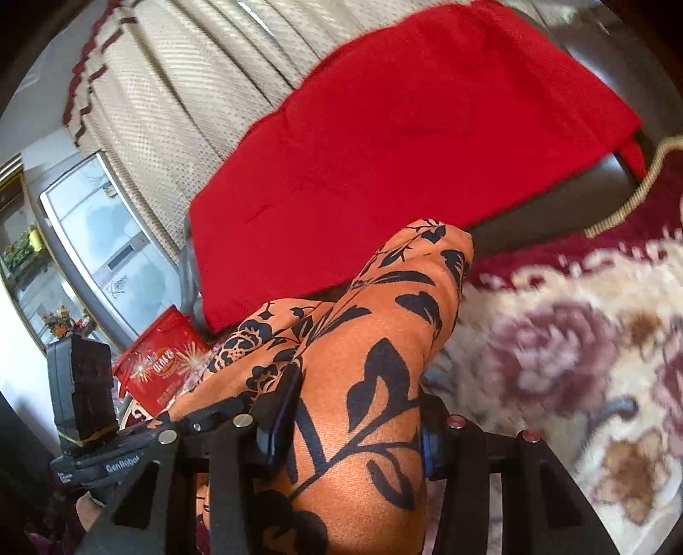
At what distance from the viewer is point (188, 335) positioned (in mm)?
701

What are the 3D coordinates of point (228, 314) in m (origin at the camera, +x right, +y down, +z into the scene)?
(-0.363, 0.041, 0.747)

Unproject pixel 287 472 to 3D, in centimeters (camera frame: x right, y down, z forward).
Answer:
(-1.8, 5.3, 6.7)

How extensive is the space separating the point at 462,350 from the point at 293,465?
206mm

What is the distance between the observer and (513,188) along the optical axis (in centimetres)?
30.0

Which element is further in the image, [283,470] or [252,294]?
[252,294]

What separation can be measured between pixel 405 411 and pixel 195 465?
0.072m

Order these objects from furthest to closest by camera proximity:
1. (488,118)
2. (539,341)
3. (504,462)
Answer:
1. (488,118)
2. (539,341)
3. (504,462)

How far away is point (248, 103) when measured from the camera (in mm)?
695

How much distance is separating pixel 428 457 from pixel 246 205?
28.76 inches

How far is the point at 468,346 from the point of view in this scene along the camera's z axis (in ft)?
0.751

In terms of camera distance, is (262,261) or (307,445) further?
(262,261)

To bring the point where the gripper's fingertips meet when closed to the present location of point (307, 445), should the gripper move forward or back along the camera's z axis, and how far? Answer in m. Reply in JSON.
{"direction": "back", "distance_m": 0.057}

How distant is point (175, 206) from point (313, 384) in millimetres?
1412

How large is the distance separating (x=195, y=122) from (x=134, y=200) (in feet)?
2.305

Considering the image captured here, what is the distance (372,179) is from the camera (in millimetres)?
438

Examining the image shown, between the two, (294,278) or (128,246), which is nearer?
(294,278)

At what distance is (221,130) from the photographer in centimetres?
78.8

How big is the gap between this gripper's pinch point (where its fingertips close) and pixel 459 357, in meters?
0.144

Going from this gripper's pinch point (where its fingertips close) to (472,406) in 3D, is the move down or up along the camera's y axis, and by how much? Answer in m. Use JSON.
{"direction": "down", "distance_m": 0.047}

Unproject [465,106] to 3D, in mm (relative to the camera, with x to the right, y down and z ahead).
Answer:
(196, -322, 312)

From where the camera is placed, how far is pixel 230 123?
764mm

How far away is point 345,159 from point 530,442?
0.520 m

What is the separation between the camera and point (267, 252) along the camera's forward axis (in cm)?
62.1

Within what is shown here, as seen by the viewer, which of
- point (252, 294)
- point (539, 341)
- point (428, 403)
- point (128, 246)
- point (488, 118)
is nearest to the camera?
point (428, 403)

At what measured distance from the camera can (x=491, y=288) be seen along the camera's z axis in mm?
277

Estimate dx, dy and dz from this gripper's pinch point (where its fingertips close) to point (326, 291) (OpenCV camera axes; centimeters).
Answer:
(-4.3, -5.5, 41.5)
